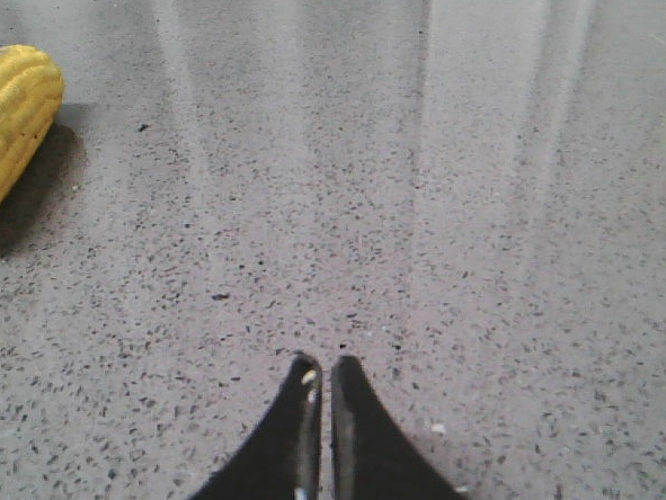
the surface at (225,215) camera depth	24.2 centimetres
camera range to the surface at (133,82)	37.0 centimetres
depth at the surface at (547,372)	17.1 centimetres
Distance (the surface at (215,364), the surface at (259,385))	1.7 centimetres
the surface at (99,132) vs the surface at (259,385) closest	The surface at (259,385)
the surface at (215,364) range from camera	17.5 centimetres
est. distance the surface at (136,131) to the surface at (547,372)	24.8 centimetres
